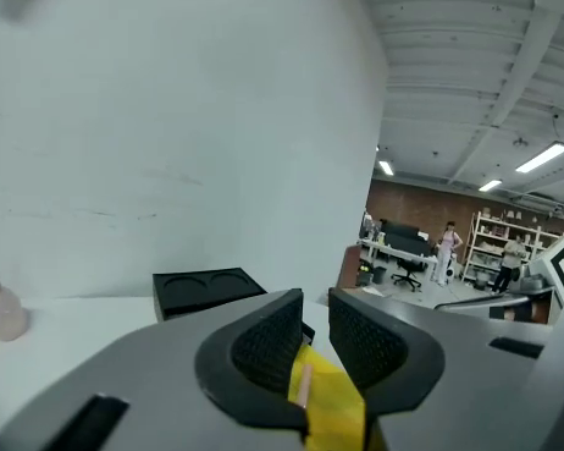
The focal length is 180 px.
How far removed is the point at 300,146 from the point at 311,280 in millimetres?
748

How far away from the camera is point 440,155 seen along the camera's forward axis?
2.924 m

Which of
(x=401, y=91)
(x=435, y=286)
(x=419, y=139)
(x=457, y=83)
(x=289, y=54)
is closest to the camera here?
(x=289, y=54)

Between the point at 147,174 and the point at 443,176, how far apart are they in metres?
6.266

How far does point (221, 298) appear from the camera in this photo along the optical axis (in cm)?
34.0

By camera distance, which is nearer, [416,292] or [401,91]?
[401,91]

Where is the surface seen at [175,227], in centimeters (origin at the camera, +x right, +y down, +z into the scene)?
(-25.0, 1.1, 41.7)

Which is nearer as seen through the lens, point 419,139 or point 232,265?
point 232,265

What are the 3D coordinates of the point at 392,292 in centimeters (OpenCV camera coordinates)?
(197.2, 130.5, 297.9)

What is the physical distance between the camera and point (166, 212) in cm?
39.1

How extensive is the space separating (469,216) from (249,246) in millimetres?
6269

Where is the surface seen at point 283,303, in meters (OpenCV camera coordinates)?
(0.000, 0.042, 0.098)

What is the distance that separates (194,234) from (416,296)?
3843 millimetres

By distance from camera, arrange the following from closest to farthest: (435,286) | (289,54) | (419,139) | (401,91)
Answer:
(289,54)
(401,91)
(419,139)
(435,286)

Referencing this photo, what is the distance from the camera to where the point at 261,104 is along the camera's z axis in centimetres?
47.2

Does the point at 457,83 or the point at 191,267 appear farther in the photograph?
the point at 457,83

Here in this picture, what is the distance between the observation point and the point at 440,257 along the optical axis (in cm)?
338.0

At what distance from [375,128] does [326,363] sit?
1.614 m

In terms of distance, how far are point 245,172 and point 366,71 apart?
1.176 meters

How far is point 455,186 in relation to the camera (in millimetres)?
3849

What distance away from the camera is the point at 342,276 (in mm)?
1483

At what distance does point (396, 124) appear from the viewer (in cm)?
240.2

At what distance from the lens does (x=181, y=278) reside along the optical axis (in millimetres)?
363
